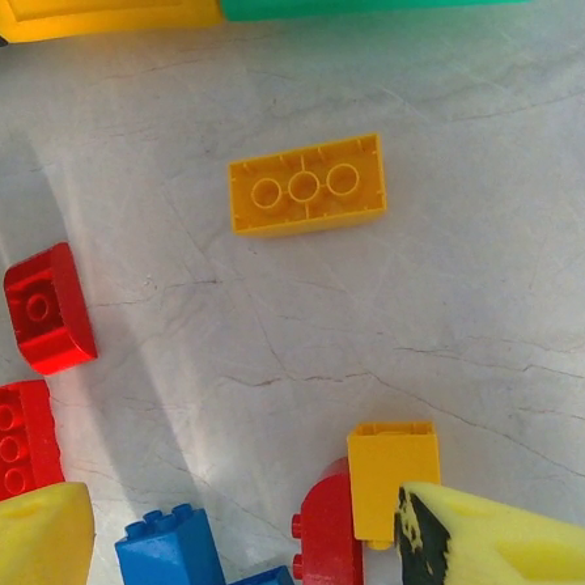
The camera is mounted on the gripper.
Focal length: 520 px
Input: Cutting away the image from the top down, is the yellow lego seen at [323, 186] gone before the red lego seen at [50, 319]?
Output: yes
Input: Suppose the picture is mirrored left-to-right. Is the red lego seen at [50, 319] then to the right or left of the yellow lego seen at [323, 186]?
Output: right
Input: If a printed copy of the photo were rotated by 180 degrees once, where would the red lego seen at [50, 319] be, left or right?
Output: right
